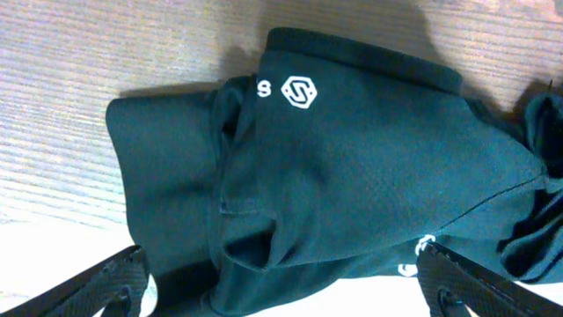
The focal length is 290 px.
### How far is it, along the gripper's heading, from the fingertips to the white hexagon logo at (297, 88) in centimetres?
7.4

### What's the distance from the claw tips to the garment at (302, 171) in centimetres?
5.6

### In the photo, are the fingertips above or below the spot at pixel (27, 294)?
above

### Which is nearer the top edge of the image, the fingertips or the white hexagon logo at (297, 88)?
the white hexagon logo at (297, 88)

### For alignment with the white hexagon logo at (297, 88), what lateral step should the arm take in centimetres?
right 0.8

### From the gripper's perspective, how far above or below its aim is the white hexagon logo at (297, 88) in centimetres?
up 4.1

